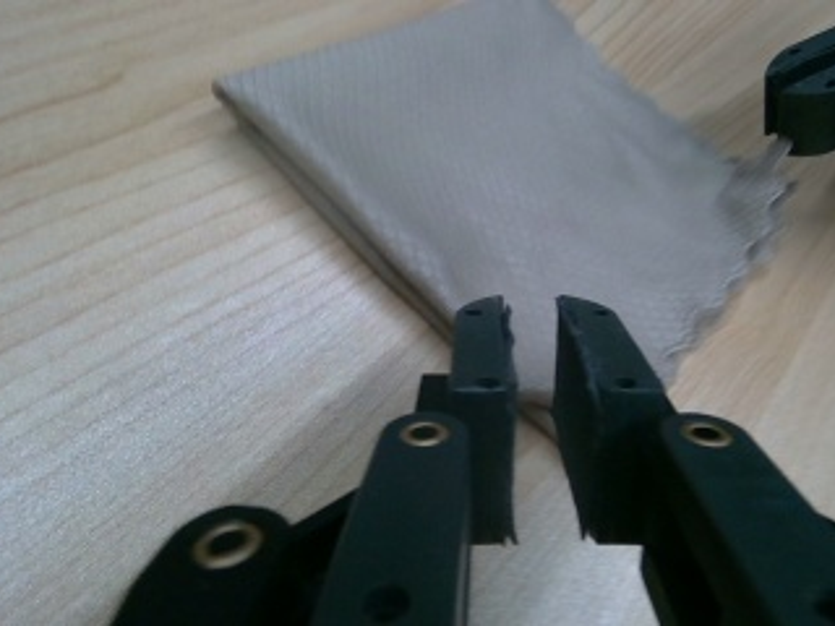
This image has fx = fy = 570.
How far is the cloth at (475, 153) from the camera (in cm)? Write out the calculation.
Physical span ≈ 13.1 cm
Endpoints: (330, 47), (703, 319)
Span in the image = sqrt((703 - 330)^2 + (319 - 47)^2) = 462 px
Distance from the camera = focal length * physical span / span in the image = 570 * 13.1 / 462 = 16.2 cm
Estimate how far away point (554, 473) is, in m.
0.121
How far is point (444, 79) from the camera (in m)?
0.175
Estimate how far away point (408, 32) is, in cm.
17.9
